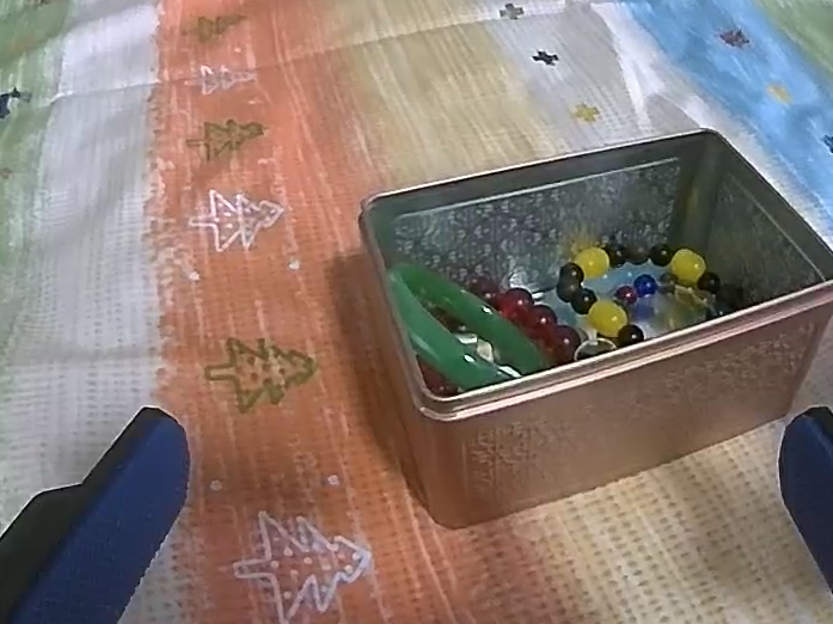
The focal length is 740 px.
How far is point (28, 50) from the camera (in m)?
0.429
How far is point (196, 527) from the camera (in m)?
0.209
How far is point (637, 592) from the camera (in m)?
0.204
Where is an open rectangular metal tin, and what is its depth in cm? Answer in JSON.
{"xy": [632, 395], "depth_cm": 20.5}
